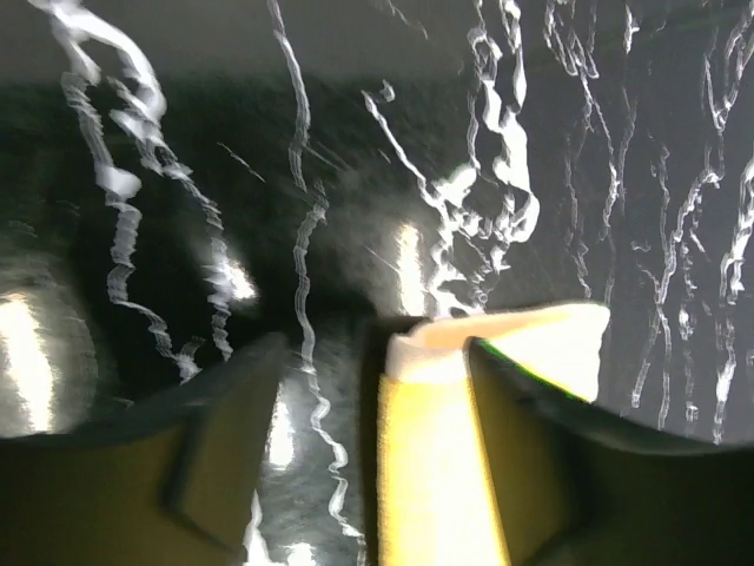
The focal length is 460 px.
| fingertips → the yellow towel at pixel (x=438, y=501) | 8.2 centimetres |
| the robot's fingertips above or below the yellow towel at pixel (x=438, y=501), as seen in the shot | above |
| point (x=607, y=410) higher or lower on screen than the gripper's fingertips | lower |
